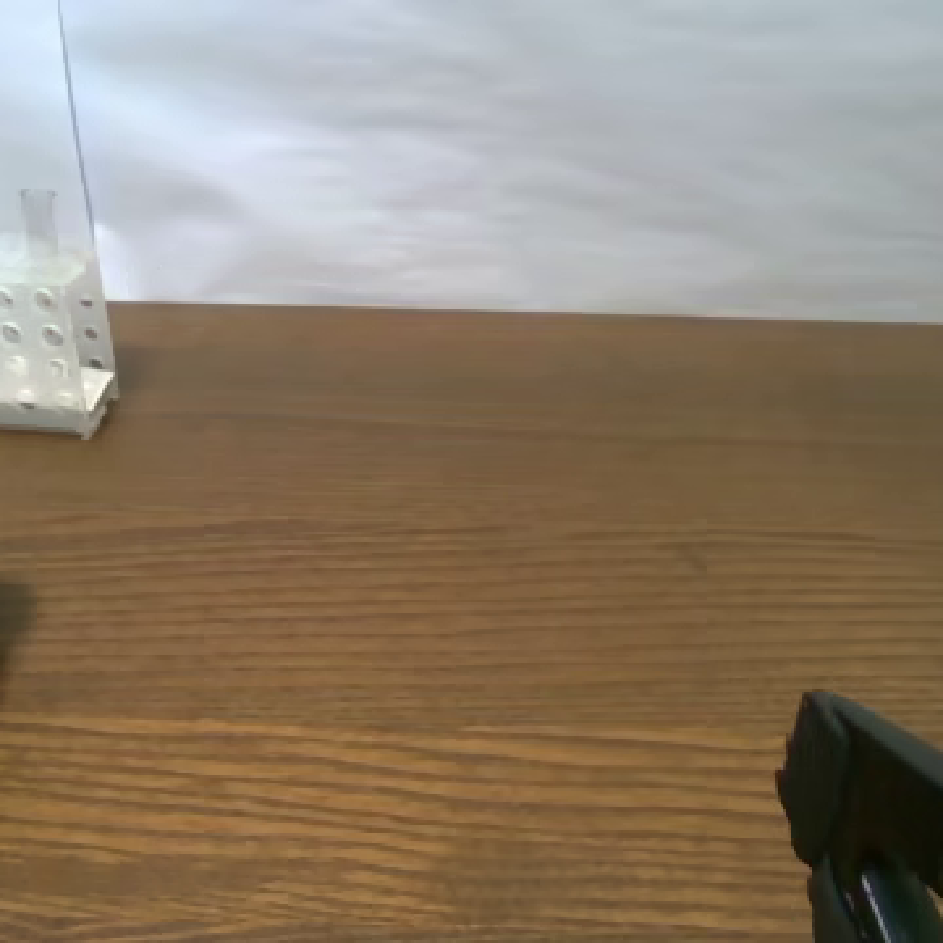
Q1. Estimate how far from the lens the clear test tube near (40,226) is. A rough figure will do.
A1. around 58 cm

